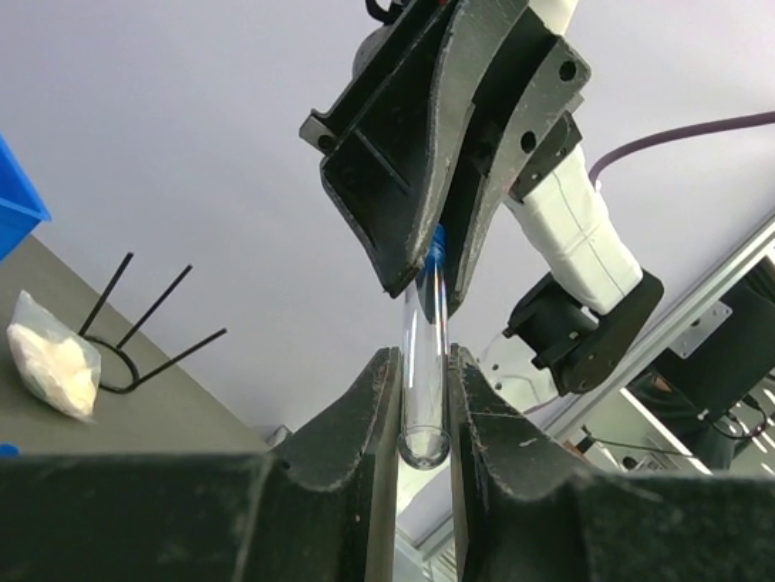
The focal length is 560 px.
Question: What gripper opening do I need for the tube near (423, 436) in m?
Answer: 0.011m

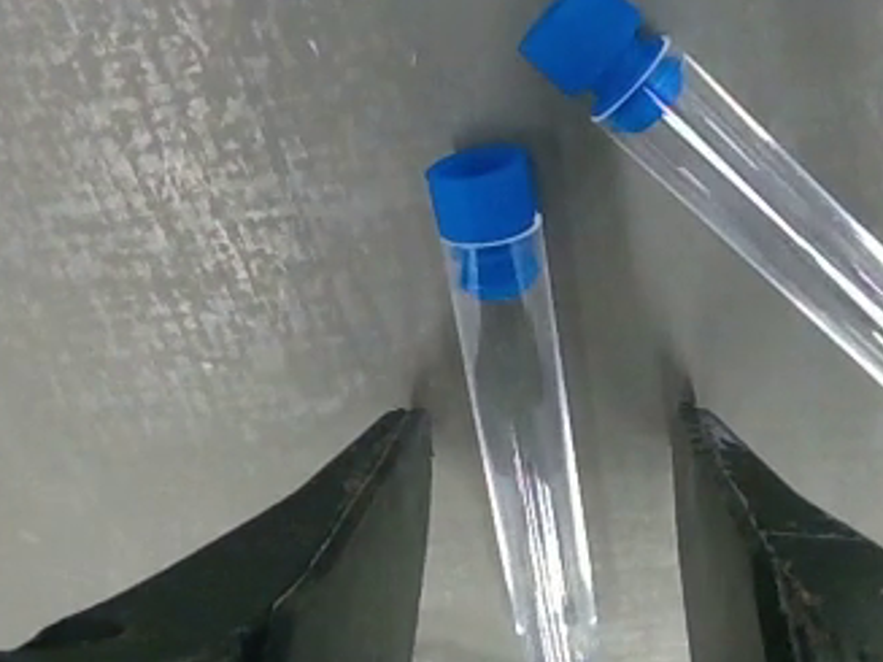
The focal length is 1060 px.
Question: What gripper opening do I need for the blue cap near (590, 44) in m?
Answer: 0.011m

